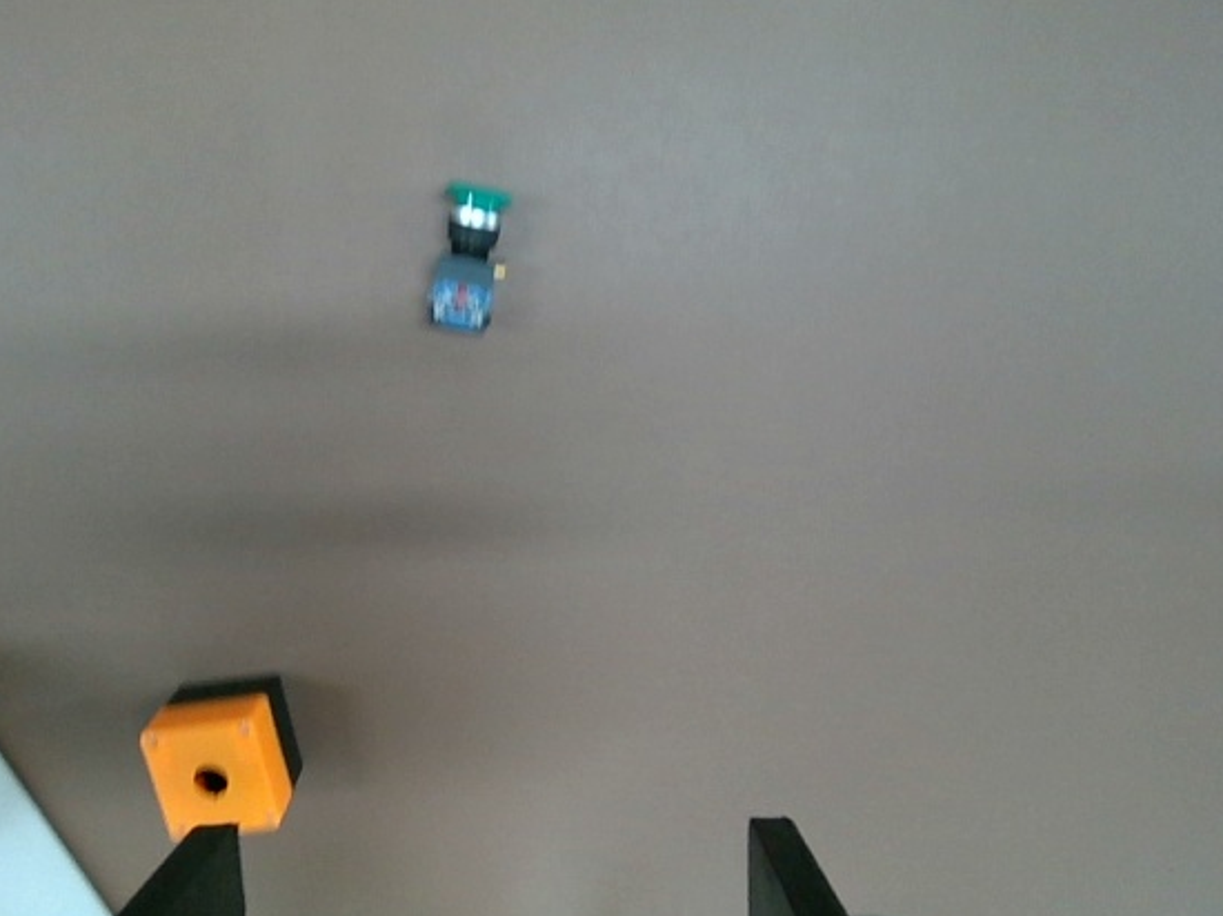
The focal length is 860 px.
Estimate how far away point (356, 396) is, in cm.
52.9
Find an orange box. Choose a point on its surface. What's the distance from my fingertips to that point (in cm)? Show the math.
Where the fingertips would meet: pixel (495, 832), depth ≈ 16.4 cm
Orange box: pixel (214, 750), depth ≈ 53.1 cm
Forward = object depth - fingertip depth = 53.1 - 16.4 = 36.7 cm
Right of the fingertips ≈ -19.9 cm
Down from the fingertips ≈ 8.4 cm
Total distance = sqrt(forward^2 + right^2 + down^2) = sqrt(36.7^2 + (-19.9)^2 + 8.4^2) = 42.6 cm
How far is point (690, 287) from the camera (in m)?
0.513
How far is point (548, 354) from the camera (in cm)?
52.4
